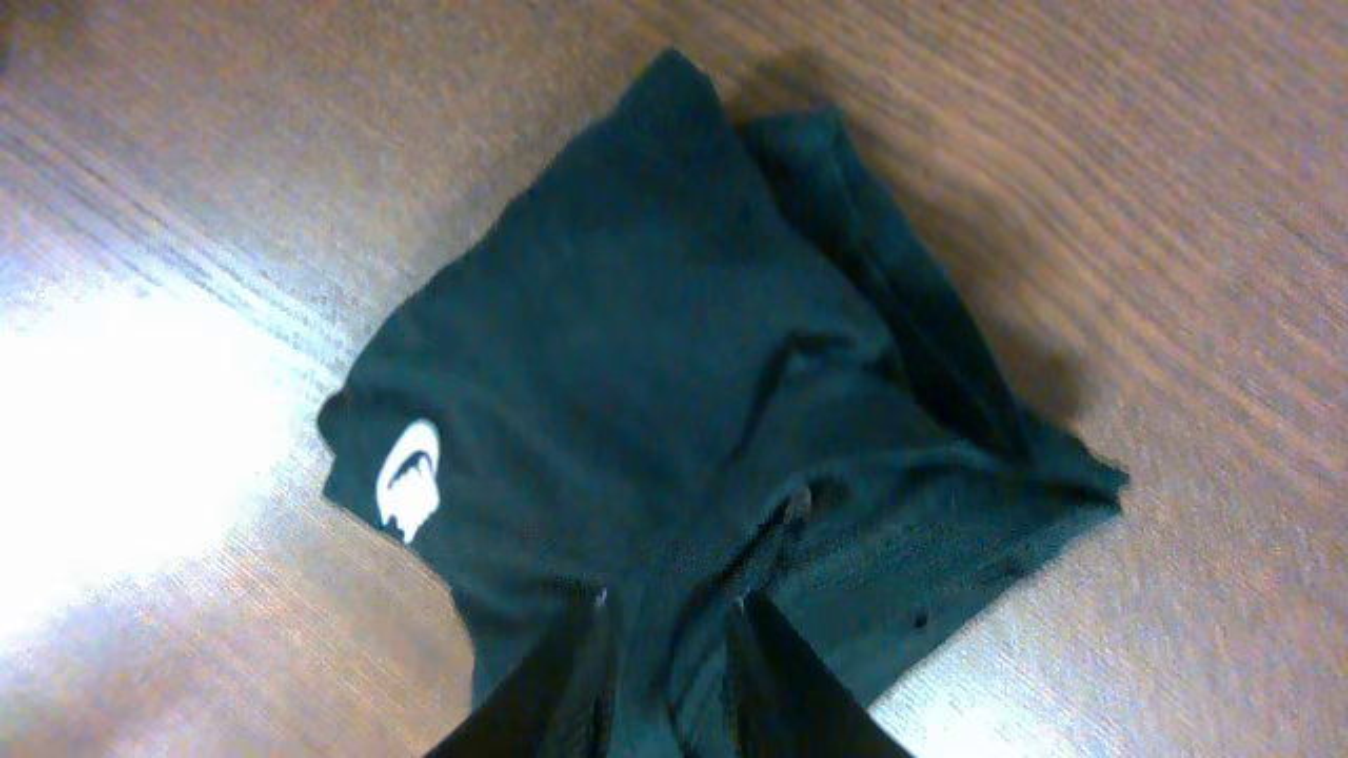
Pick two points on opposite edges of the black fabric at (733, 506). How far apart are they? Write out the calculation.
True size ≈ 16.3 cm
Opposite edges: (504, 216), (879, 691)
Apparent size = √((879 − 504)² + (691 − 216)²) = 605 px
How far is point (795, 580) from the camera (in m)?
0.174
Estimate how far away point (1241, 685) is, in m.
0.192
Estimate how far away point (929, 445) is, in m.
0.148
